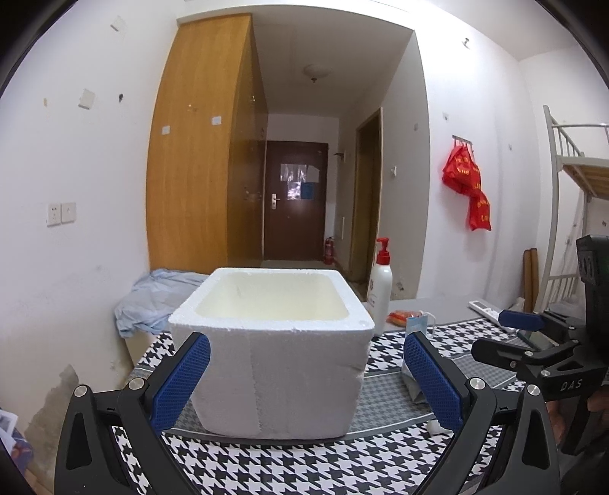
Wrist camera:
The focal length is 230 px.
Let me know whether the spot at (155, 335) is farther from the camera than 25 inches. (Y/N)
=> Y.
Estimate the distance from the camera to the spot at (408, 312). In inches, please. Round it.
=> About 20 inches.
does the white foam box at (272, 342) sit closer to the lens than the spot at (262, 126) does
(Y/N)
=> Y.
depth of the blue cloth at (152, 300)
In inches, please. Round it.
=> About 41 inches.
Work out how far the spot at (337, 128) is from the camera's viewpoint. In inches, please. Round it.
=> About 139 inches.
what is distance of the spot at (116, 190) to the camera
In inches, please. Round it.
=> About 36 inches.
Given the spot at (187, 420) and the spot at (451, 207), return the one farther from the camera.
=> The spot at (451, 207).
